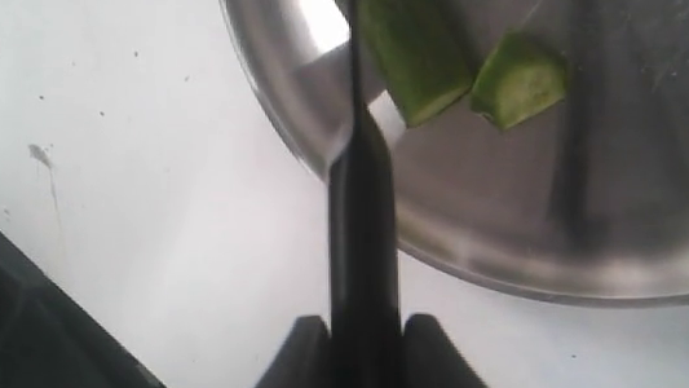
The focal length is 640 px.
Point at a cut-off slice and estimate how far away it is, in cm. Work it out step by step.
Location: (521, 78)
Opposite edges: (493, 124), (546, 47)
Apparent span = sqrt((546 - 493)^2 + (124 - 47)^2) = 93 px
Actual span ≈ 3.0 cm
Depth = focal length * actual span / apparent span = 640 * 3.0 / 93 = 20.6 cm
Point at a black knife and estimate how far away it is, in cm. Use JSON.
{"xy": [363, 220], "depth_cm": 11.3}
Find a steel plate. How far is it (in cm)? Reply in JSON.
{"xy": [637, 181], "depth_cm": 20.7}
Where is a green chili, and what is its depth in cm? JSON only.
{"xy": [411, 39], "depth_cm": 20.5}
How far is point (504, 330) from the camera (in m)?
0.242
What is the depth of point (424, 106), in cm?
20.7
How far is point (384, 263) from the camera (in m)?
0.113
